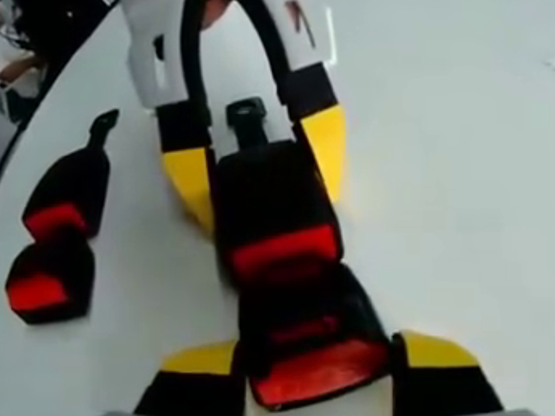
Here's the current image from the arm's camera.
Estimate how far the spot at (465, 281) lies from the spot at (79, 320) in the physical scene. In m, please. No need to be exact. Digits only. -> 0.19
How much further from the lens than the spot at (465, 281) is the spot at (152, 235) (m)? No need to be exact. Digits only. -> 0.05
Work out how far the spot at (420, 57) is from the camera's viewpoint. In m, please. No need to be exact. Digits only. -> 0.27
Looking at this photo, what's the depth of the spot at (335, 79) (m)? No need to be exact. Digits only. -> 0.26
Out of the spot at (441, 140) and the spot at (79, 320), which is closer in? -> spot at (79, 320)
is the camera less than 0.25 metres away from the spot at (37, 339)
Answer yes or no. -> yes
